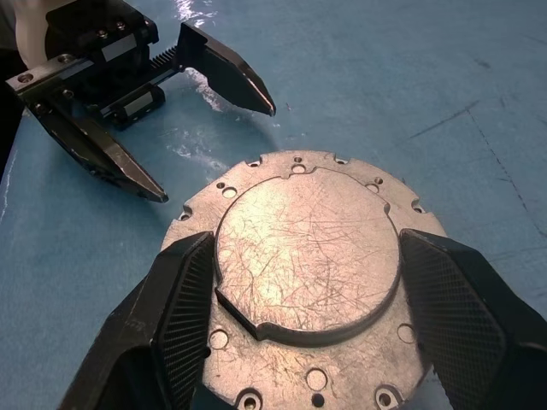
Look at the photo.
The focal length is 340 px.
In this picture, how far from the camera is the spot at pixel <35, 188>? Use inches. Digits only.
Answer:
6.9
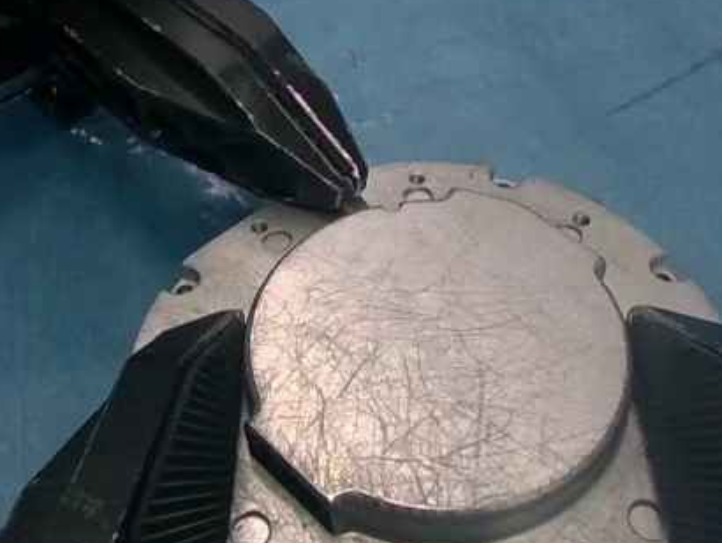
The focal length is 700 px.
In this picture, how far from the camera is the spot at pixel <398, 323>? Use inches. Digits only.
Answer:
4.1
